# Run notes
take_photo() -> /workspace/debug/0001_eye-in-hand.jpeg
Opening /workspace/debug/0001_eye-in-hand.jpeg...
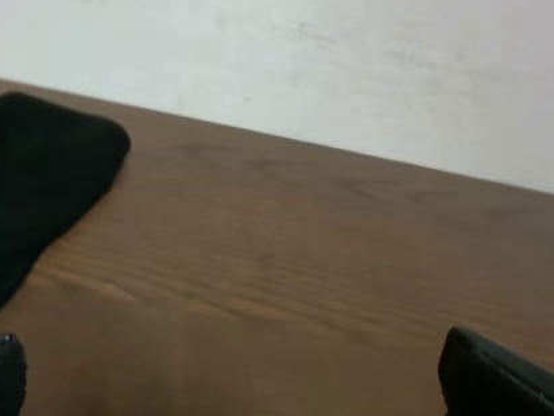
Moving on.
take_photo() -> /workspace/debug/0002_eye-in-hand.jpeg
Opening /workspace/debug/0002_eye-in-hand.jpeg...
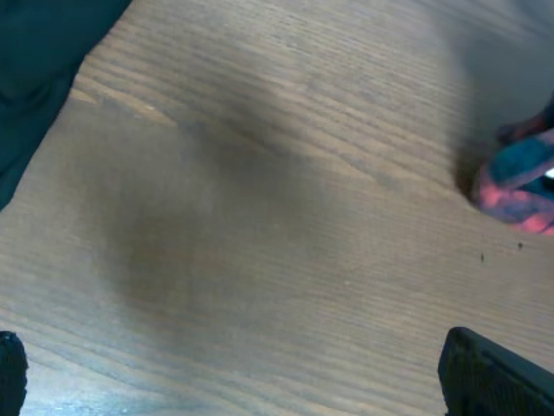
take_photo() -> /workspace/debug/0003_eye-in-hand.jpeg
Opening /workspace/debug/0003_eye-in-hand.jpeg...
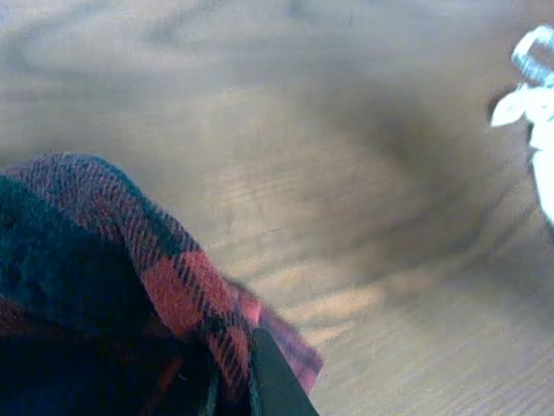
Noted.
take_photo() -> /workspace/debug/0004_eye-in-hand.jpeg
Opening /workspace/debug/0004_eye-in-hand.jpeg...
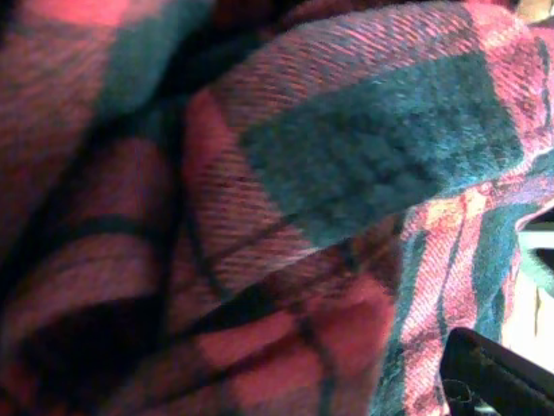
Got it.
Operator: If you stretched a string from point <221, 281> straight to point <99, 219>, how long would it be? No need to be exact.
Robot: 22 millimetres.
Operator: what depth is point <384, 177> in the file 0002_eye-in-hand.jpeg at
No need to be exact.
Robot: 359 millimetres.
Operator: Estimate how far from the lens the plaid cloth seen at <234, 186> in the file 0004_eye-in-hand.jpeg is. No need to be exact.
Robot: 71 millimetres.
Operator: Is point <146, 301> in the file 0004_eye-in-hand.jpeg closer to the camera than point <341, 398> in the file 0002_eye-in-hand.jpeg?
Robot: Yes.
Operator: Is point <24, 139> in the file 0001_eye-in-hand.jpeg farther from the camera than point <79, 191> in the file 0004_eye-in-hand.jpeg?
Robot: Yes.
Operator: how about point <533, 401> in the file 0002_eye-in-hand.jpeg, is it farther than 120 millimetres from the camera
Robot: No.
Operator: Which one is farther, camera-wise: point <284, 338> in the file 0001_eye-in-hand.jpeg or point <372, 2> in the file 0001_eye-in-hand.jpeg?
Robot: Point <372, 2> in the file 0001_eye-in-hand.jpeg.
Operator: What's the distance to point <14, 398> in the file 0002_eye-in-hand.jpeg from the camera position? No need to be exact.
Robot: 86 millimetres.
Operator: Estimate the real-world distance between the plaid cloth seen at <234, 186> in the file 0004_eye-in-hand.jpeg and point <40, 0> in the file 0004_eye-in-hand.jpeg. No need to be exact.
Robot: 41 millimetres.
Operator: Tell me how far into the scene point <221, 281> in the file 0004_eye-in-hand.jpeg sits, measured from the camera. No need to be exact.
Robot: 70 millimetres.
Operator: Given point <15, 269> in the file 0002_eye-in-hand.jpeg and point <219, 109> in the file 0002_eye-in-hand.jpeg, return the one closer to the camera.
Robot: Point <15, 269> in the file 0002_eye-in-hand.jpeg.
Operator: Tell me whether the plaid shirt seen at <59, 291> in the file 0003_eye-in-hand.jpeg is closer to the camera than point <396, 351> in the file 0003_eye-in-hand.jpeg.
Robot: Yes.
